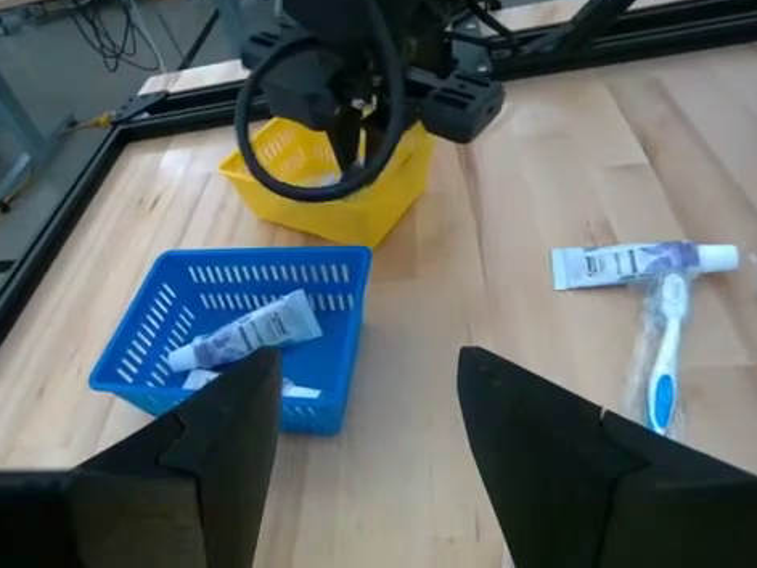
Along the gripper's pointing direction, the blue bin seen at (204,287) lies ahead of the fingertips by 10.1 inches.
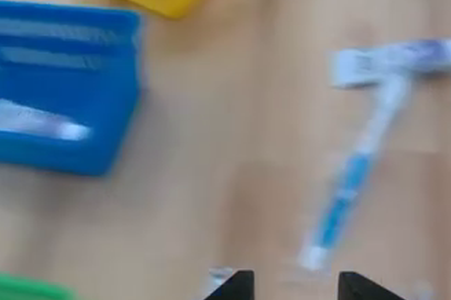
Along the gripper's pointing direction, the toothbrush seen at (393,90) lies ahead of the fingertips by 9.0 inches.
